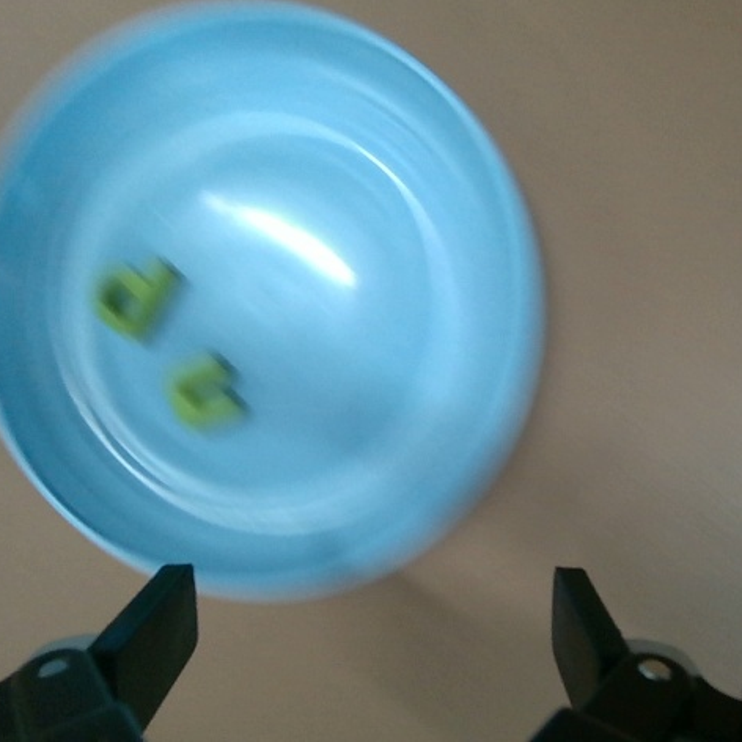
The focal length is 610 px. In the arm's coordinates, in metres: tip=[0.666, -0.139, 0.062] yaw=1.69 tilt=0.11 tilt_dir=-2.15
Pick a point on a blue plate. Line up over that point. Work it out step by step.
Blue plate: at (329, 491)
Spot straight below the gripper: (393, 551)
Offset right in the picture ≈ -0.024 m
Offset up in the picture ≈ 0.018 m
Picture right, in the arm's axes = (cos(yaw), sin(yaw)) = (cos(1.69), sin(1.69)) = (-0.119, 0.993)
Picture up, in the arm's axes = (-sin(yaw), cos(yaw)) = (-0.993, -0.119)
Move = offset right * picture right + offset up * picture up = -0.024 * (-0.119, 0.993) + 0.018 * (-0.993, -0.119) = (-0.015, -0.026) m
Target = tip + move = (0.666, -0.139) + (-0.015, -0.026) = (0.651, -0.165) m
Distance to move = sqrt((-0.015)^2 + (-0.026)^2) = 0.030 m
Lined up to begin with (within 0.02 m)? 0.030 >= 0.02, so no
